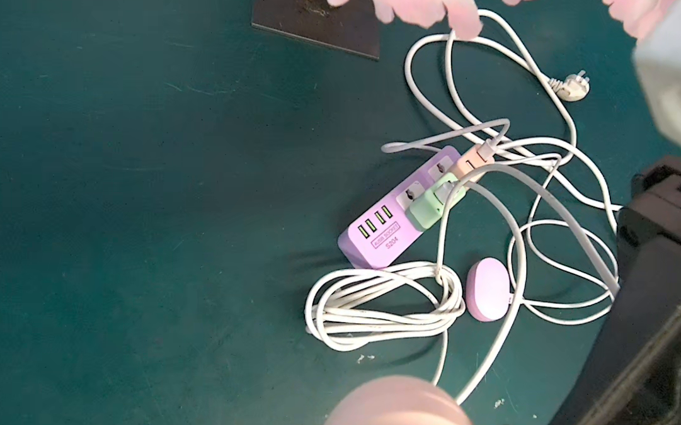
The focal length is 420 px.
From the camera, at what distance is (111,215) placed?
359mm

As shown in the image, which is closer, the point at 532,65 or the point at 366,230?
the point at 366,230

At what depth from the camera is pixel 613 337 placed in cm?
9.9

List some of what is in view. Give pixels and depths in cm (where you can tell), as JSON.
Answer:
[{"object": "lilac puck", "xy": [487, 289], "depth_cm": 40.4}, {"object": "purple power strip", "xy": [399, 215], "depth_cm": 39.4}, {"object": "coiled white cord", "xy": [382, 306]}]

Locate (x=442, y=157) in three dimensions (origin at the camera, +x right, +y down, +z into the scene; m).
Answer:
(0.110, -0.053, 0.434)

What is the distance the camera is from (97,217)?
0.356 meters

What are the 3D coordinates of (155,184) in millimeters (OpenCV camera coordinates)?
(-149, -22, 373)

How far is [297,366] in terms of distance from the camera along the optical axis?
0.362 m

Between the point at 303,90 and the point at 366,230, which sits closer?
the point at 366,230

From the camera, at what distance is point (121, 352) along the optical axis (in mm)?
334

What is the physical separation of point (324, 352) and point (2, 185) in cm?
26.8

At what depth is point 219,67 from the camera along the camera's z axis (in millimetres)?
421

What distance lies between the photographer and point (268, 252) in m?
0.382

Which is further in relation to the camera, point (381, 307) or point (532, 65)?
point (532, 65)

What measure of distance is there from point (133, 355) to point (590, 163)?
528 mm

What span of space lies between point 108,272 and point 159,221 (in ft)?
0.160

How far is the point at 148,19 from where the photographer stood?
415 mm

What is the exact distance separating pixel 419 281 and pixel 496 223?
12.0cm
